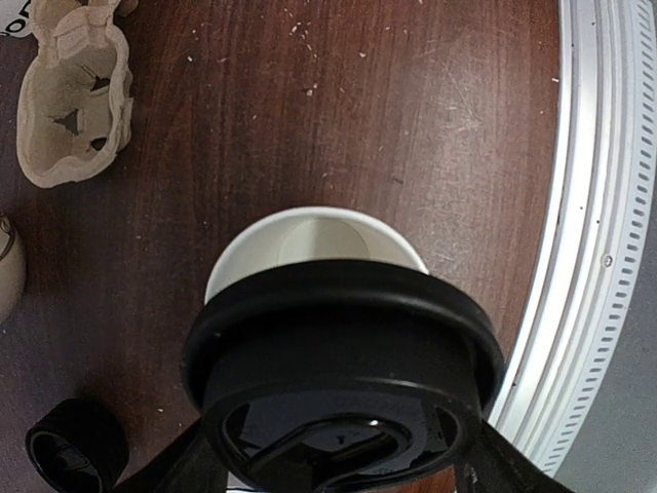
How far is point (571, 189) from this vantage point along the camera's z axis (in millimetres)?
226

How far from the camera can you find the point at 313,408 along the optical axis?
67 mm

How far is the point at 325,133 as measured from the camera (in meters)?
0.215

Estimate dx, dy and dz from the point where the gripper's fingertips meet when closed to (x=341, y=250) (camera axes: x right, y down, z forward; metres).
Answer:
(0.001, -0.057, 0.131)

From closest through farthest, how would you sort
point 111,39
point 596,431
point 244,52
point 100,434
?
point 111,39 → point 244,52 → point 100,434 → point 596,431

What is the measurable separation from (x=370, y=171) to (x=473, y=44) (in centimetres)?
12.4

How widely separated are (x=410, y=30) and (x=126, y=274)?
0.272 metres

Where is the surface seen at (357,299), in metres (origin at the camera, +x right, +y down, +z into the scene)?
(0.004, 0.008, 0.061)

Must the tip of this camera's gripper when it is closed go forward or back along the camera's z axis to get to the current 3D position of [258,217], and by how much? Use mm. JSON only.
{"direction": "forward", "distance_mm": 132}

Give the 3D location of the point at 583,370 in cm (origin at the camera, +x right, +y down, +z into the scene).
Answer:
(23.4, 10.8, 26.0)

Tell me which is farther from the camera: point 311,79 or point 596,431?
point 596,431

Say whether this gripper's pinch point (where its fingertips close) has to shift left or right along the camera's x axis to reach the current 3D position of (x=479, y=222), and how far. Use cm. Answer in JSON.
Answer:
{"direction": "right", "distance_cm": 9.9}

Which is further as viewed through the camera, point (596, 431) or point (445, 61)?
point (596, 431)

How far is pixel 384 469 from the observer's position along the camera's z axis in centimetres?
8.8

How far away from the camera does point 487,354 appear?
0.072 m

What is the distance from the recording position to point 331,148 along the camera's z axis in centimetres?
21.7

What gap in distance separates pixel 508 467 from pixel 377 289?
2.06 inches

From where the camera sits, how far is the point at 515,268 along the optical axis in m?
0.238

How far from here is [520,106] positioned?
8.39 inches

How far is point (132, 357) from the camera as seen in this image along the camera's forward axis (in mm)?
244

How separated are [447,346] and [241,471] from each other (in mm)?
66

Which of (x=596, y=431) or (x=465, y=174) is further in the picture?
(x=596, y=431)

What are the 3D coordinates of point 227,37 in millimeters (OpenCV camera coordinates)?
(-76, -151, 197)

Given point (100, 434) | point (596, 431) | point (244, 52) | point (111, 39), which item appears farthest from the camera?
point (596, 431)

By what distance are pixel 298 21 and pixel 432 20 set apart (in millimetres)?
94

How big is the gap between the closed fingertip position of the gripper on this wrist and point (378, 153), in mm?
176

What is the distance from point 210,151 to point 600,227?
1.013 feet
